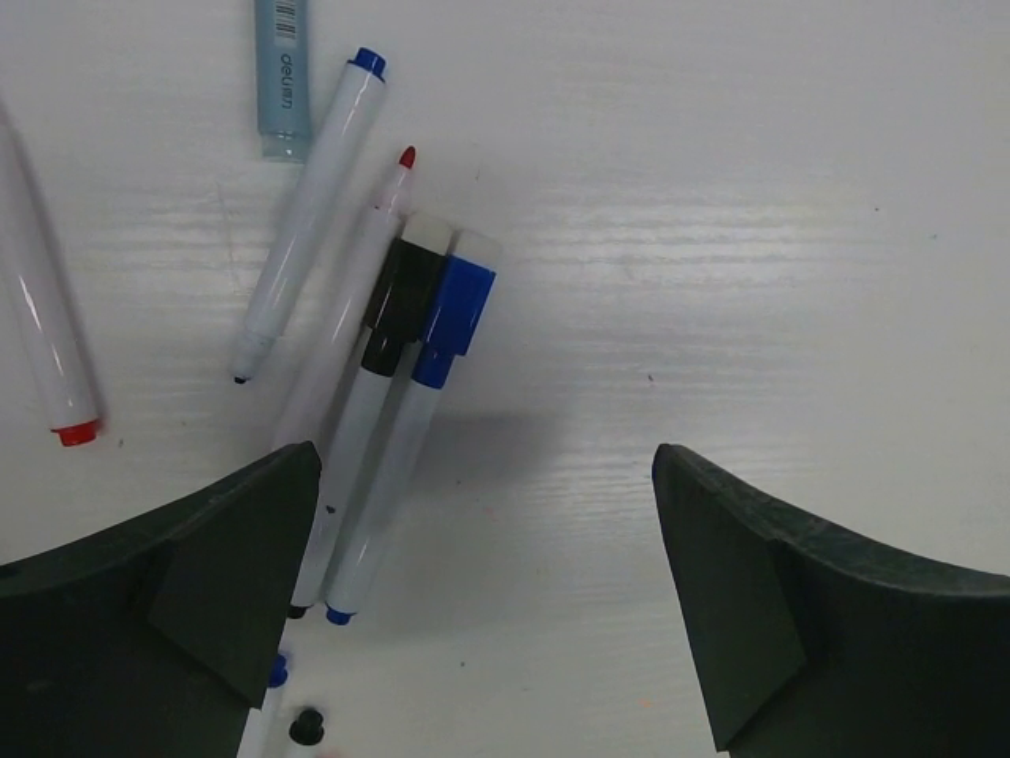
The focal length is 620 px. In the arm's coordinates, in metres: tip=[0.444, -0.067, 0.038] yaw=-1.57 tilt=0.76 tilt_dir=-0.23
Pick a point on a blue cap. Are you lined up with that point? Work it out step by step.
Blue cap: at (366, 59)
Where the gripper would land if lowered straight down: (471, 434)
Offset right in the image ≈ -0.025 m
Offset up in the image ≈ 0.092 m
Image right, in the arm's axes = (cos(yaw), sin(yaw)) = (cos(-1.57), sin(-1.57)) = (0.001, -1.000)
Image up, in the arm's axes = (-sin(yaw), cos(yaw)) = (1.000, 0.001)
Move = offset right * image right + offset up * image up = -0.025 * (0.001, -1.000) + 0.092 * (1.000, 0.001) = (0.092, 0.025) m
New position = tip + move = (0.444, -0.067) + (0.092, 0.025) = (0.536, -0.042) m
Distance to move = sqrt(0.092^2 + 0.025^2) = 0.095 m
Lined up (within 0.02 m)? 0.095 >= 0.02, so no
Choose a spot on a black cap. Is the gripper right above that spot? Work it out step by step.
Black cap: at (306, 730)
Where the gripper would land if lowered straight down: (471, 434)
Offset right in the image ≈ -0.049 m
Offset up in the image ≈ -0.083 m
Image right, in the arm's axes = (cos(yaw), sin(yaw)) = (cos(-1.57), sin(-1.57)) = (0.001, -1.000)
Image up, in the arm's axes = (-sin(yaw), cos(yaw)) = (1.000, 0.001)
Move = offset right * image right + offset up * image up = -0.049 * (0.001, -1.000) + (-0.083) * (1.000, 0.001) = (-0.083, 0.049) m
New position = tip + move = (0.444, -0.067) + (-0.083, 0.049) = (0.361, -0.018) m
Distance to move = sqrt((-0.083)^2 + 0.049^2) = 0.096 m
Lined up (within 0.02 m)? 0.096 >= 0.02, so no
